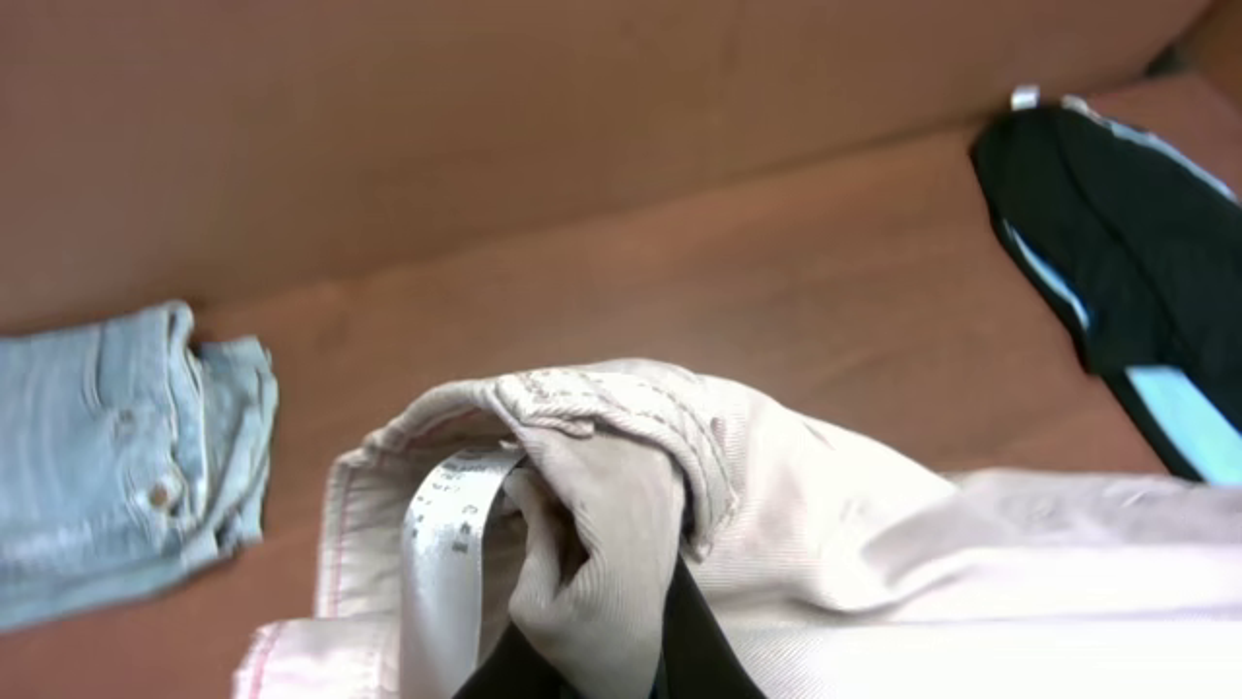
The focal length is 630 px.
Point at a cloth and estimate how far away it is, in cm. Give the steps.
Pixel: (136, 418)
Endpoints: (138, 313), (138, 595)
Apparent span = 595 − 313 = 282 px
Actual span ≈ 24.3 cm
Depth = focal length × actual span / apparent span = 630 × 24.3 / 282 = 54.3 cm
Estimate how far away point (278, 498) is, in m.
0.551
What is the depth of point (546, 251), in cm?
67.9
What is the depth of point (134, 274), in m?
0.563
